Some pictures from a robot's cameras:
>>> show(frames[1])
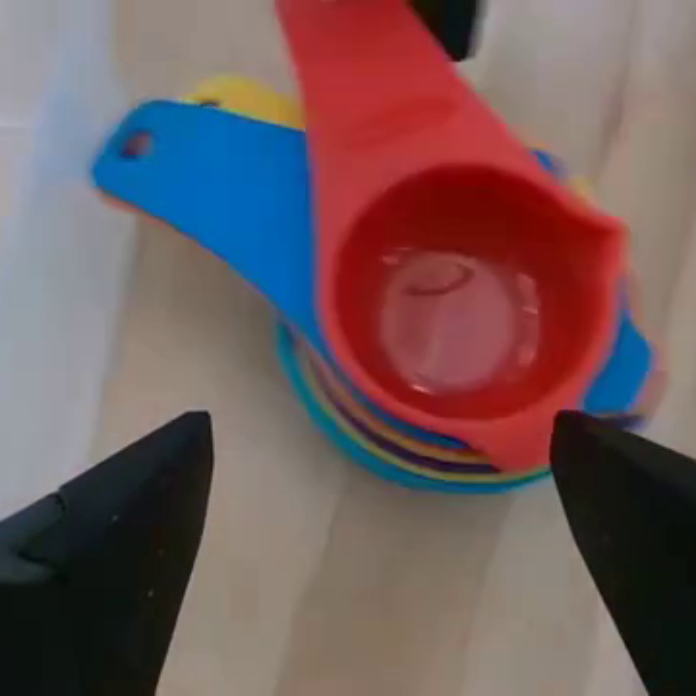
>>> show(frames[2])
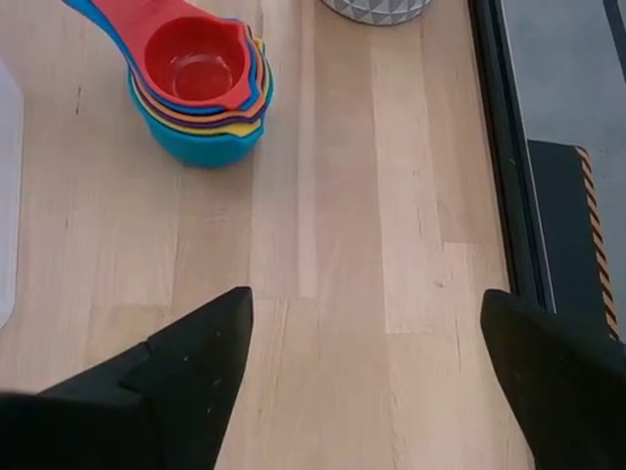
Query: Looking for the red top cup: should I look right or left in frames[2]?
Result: Left.
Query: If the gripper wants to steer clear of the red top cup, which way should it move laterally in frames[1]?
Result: Left.
